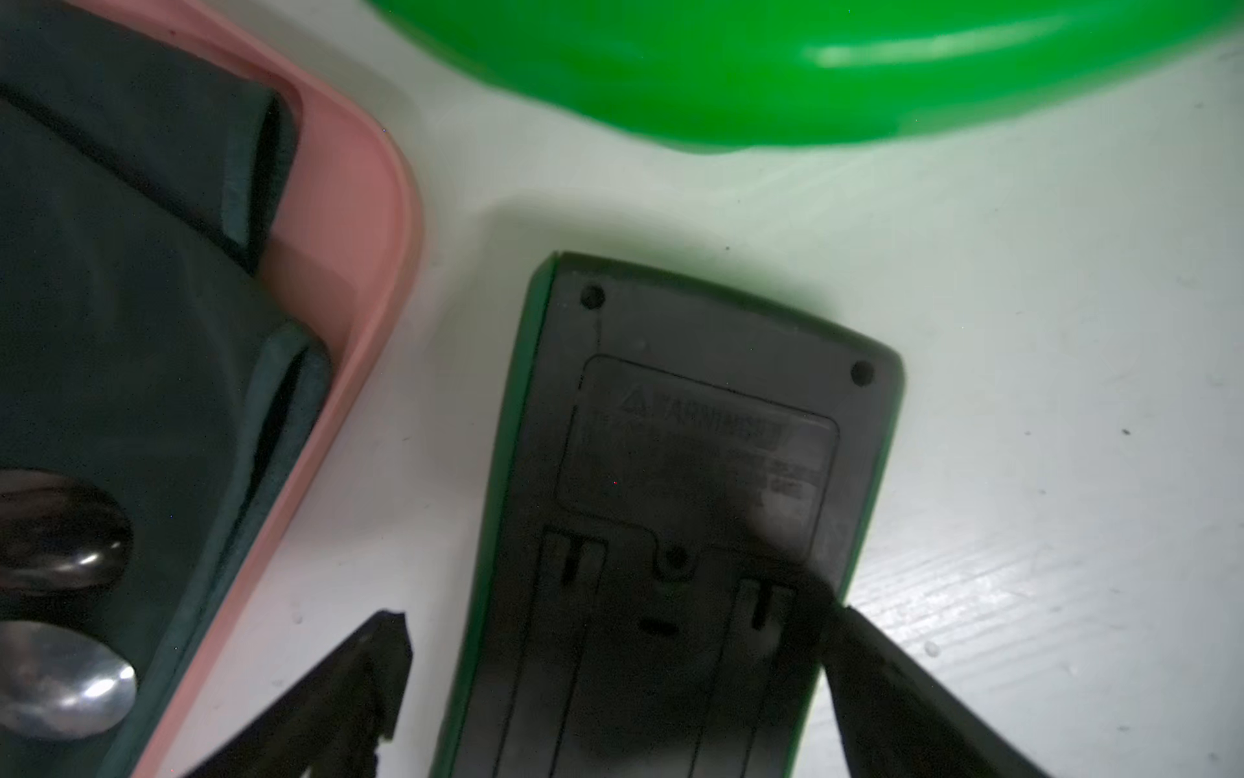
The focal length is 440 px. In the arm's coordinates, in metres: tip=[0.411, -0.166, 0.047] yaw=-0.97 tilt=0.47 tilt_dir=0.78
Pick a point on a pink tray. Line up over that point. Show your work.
Pink tray: at (376, 270)
Spot straight below the gripper: (614, 627)
Gap right in the picture ≈ -0.073 m
Gap up in the picture ≈ 0.081 m
Picture right, in the arm's axes = (cos(yaw), sin(yaw)) = (cos(-0.97), sin(-0.97)) = (0.565, -0.825)
Picture up, in the arm's axes = (-sin(yaw), cos(yaw)) = (0.825, 0.565)
Move = gap right * picture right + gap up * picture up = -0.073 * (0.565, -0.825) + 0.081 * (0.825, 0.565) = (0.026, 0.106) m
Goal = tip + move = (0.411, -0.166) + (0.026, 0.106) = (0.437, -0.060) m
Distance to move = sqrt(0.026^2 + 0.106^2) = 0.109 m
Lined up before the move (within 0.02 m)? 0.109 >= 0.02, so no
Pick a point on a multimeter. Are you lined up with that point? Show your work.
Multimeter: at (687, 471)
Spot straight below the gripper: (614, 627)
Gap right in the picture ≈ 0.015 m
Gap up in the picture ≈ 0.033 m
Picture right, in the arm's axes = (cos(yaw), sin(yaw)) = (cos(-0.97), sin(-0.97)) = (0.565, -0.825)
Picture up, in the arm's axes = (-sin(yaw), cos(yaw)) = (0.825, 0.565)
Move = gap right * picture right + gap up * picture up = 0.015 * (0.565, -0.825) + 0.033 * (0.825, 0.565) = (0.036, 0.006) m
Goal = tip + move = (0.411, -0.166) + (0.036, 0.006) = (0.447, -0.160) m
Distance to move = sqrt(0.036^2 + 0.006^2) = 0.036 m
Lined up (within 0.02 m)? 0.036 >= 0.02, so no
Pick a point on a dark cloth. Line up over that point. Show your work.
Dark cloth: at (134, 304)
Spot straight below the gripper: (614, 627)
Gap right in the picture ≈ -0.144 m
Gap up in the picture ≈ 0.072 m
Picture right, in the arm's axes = (cos(yaw), sin(yaw)) = (cos(-0.97), sin(-0.97)) = (0.565, -0.825)
Picture up, in the arm's axes = (-sin(yaw), cos(yaw)) = (0.825, 0.565)
Move = gap right * picture right + gap up * picture up = -0.144 * (0.565, -0.825) + 0.072 * (0.825, 0.565) = (-0.022, 0.159) m
Goal = tip + move = (0.411, -0.166) + (-0.022, 0.159) = (0.389, -0.007) m
Distance to move = sqrt((-0.022)^2 + 0.159^2) = 0.161 m
Lined up before the move (within 0.02 m)? 0.161 >= 0.02, so no
